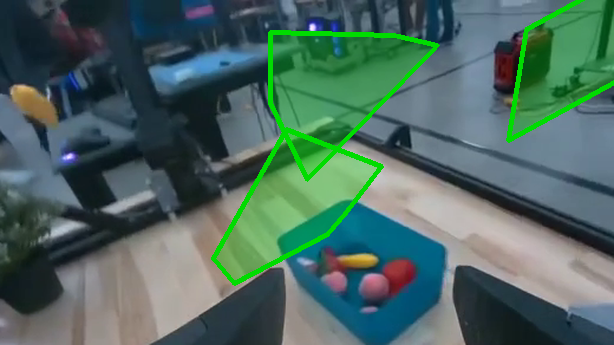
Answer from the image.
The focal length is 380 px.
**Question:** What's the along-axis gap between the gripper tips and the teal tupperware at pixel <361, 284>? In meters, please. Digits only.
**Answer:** 0.298

